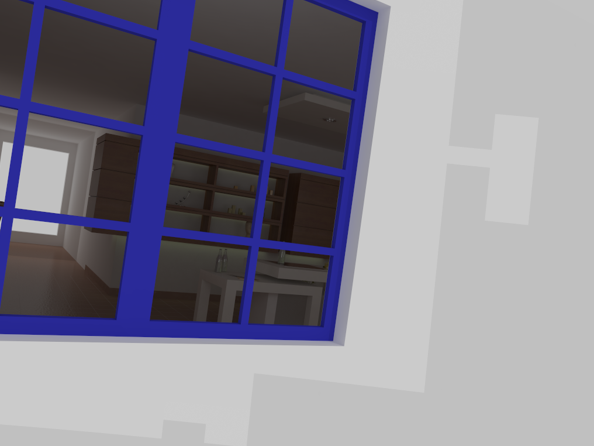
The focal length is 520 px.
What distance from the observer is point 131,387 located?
1.74 meters

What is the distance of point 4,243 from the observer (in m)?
1.60

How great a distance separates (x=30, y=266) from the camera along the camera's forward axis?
27.2 ft

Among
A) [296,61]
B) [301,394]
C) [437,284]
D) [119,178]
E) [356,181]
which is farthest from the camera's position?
[119,178]

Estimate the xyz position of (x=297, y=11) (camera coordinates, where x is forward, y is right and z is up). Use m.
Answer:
(3.20, 0.01, 1.31)

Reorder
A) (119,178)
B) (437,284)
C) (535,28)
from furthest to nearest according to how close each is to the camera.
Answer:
(119,178) > (535,28) > (437,284)

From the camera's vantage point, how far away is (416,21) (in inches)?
88.3

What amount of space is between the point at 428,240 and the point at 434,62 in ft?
2.59

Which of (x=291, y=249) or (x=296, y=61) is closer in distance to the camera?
(x=291, y=249)

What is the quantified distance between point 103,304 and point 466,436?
464 cm

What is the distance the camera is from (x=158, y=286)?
6983 mm

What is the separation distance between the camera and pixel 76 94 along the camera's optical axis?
666 centimetres

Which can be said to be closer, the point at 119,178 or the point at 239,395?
the point at 239,395

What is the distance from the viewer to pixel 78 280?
24.7ft

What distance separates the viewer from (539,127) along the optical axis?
2673 millimetres

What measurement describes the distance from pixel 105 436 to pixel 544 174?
237cm

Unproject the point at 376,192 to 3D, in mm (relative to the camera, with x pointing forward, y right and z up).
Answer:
(2188, 337, 127)

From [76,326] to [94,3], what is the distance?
2.66m

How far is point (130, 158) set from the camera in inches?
250

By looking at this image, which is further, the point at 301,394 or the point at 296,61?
the point at 296,61

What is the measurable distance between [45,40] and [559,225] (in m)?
4.31

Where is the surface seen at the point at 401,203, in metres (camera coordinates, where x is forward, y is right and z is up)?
(2.26, 0.46, 0.08)

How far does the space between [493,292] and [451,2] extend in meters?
1.39
